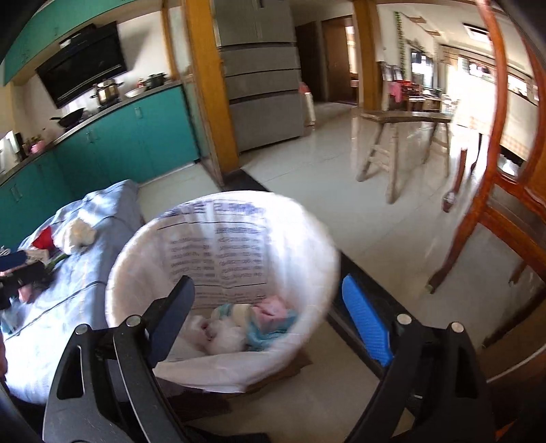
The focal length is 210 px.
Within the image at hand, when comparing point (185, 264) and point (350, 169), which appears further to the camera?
point (350, 169)

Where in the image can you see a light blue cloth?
(68, 306)

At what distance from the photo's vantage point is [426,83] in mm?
2953

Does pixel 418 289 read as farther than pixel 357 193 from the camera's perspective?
No

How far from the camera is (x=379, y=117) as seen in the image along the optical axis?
79.2 centimetres

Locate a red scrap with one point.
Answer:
(42,236)

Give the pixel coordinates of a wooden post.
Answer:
[212, 102]

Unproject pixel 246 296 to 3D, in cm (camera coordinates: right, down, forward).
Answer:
(-4.6, 14.7, 39.1)

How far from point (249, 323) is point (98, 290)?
0.769ft

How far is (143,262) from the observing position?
26.2 centimetres

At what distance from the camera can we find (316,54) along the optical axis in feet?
11.49

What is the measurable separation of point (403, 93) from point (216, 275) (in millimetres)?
4110

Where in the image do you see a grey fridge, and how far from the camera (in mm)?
(262, 68), 1435 mm

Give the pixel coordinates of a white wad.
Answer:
(78, 234)

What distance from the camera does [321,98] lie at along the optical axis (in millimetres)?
4176

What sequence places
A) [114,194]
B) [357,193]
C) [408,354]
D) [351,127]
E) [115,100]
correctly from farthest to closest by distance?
[351,127] → [115,100] → [357,193] → [114,194] → [408,354]

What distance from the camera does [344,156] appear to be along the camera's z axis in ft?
5.13

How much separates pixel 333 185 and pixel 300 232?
41.12 inches

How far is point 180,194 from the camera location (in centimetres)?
139.3

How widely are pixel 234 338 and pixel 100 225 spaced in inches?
12.29

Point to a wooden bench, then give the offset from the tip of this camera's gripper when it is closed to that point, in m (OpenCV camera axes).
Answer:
(405,117), offset (0.704, -0.577, 0.705)

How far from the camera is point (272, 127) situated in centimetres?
179.1

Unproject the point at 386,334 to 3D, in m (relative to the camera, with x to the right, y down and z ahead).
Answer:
(0.043, 0.042, 0.061)
